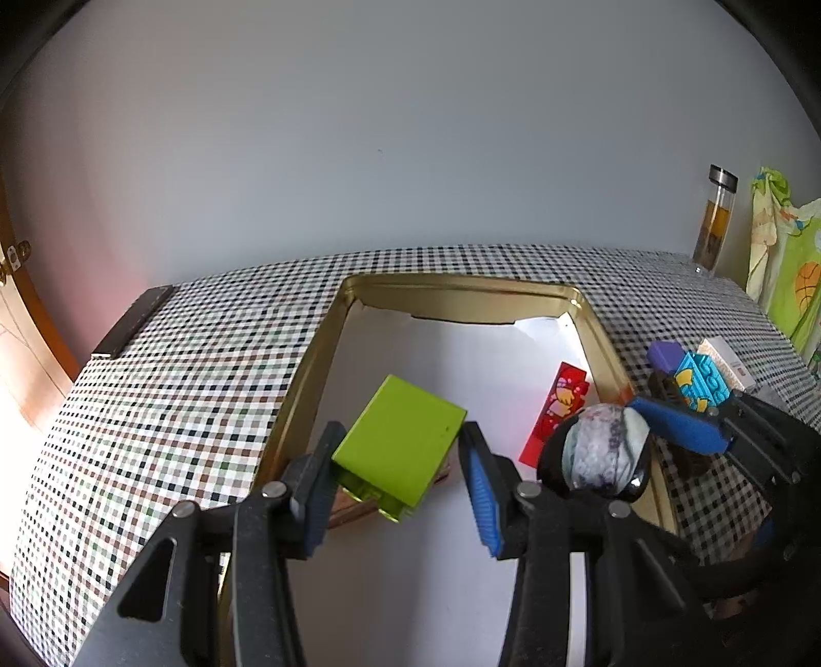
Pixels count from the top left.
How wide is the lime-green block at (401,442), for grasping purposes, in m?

0.030 m

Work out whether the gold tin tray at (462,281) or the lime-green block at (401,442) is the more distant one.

the gold tin tray

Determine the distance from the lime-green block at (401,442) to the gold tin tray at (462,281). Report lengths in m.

0.163 m

